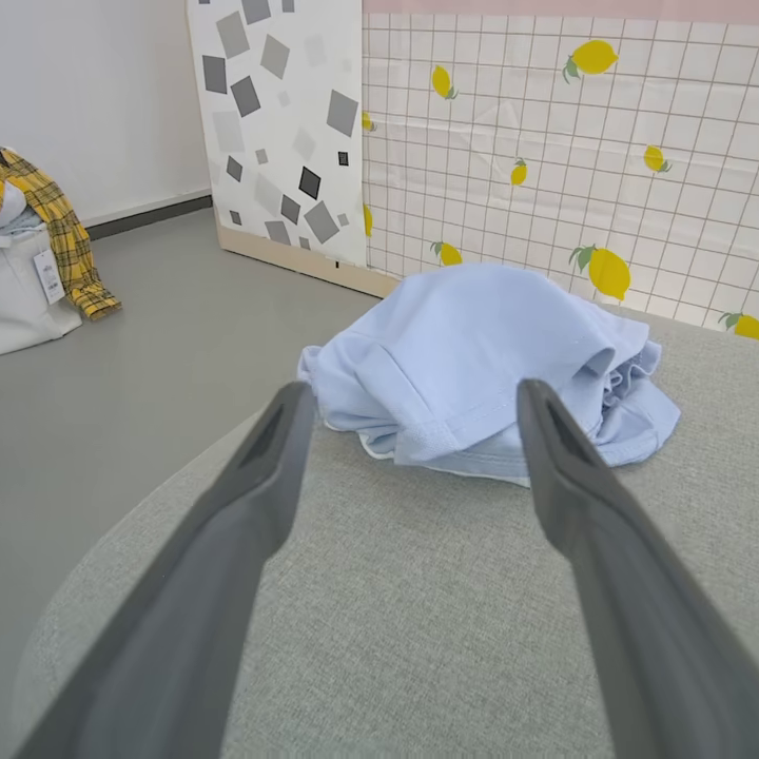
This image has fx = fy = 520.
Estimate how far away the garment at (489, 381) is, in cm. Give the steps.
Physical size ≈ 11.7 cm
Opposite edges: (475, 475), (508, 268)
Size in the image = sqrt((508 - 475)^2 + (475 - 268)^2) = 210 px
Distance from the camera = focal length * physical size / size in the image = 520 * 11.7 / 210 = 29.0 cm
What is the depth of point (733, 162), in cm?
80.3
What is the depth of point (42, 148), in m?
1.482
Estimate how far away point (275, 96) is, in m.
1.222
